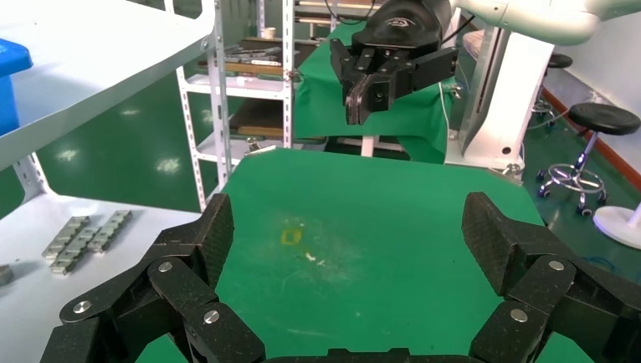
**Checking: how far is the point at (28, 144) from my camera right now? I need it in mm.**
288

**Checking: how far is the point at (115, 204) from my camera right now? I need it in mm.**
821

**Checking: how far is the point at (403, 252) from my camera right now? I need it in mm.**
580

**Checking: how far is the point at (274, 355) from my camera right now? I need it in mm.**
424

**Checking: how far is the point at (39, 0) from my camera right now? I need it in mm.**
592

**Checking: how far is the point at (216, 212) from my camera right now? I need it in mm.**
137

